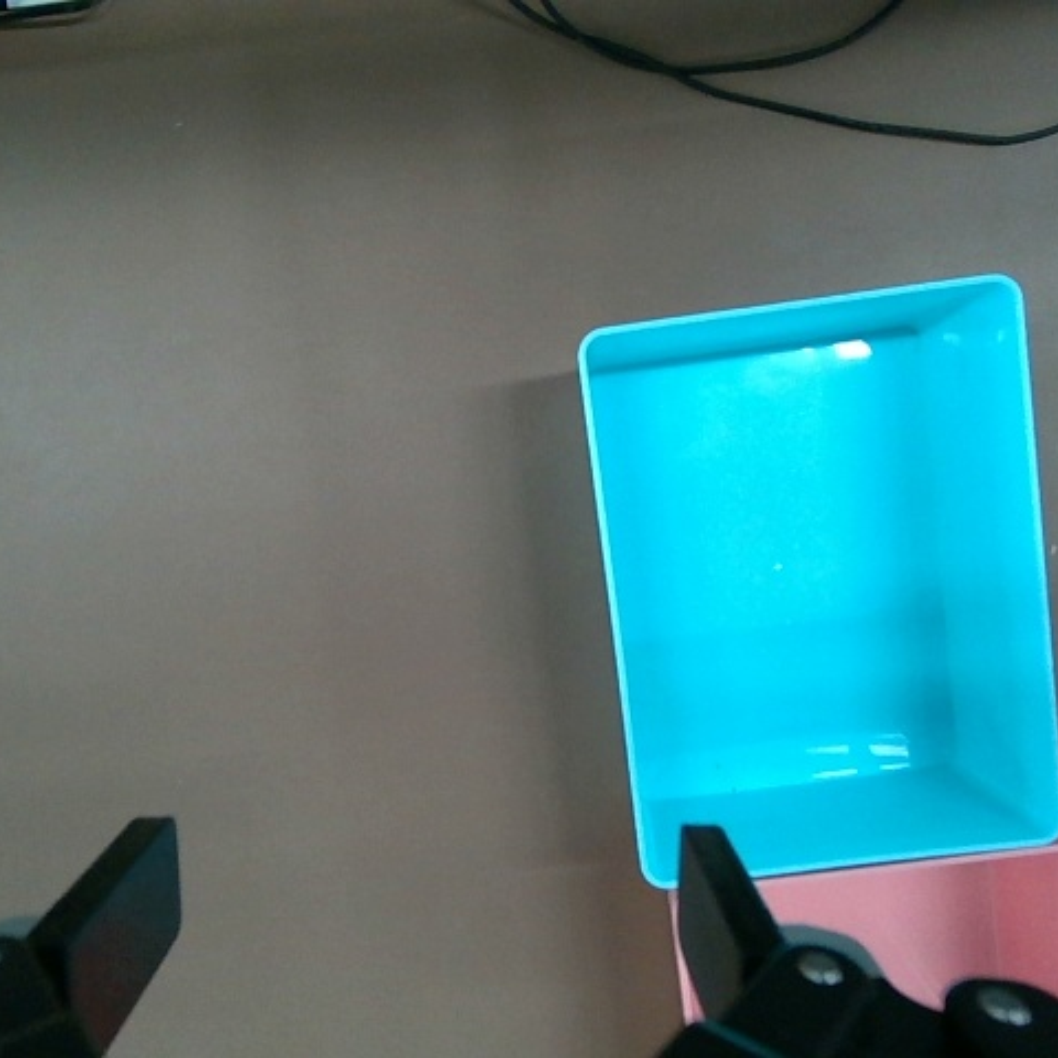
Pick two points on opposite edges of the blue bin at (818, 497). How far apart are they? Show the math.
Real size: about 25.2 cm
Edge pixels: (611, 608), (1042, 556)
Size in pixels = sqrt((1042 - 611)^2 + (608 - 556)^2) = 434 px
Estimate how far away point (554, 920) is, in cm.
59.4
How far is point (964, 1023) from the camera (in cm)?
9.4
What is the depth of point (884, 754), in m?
0.578
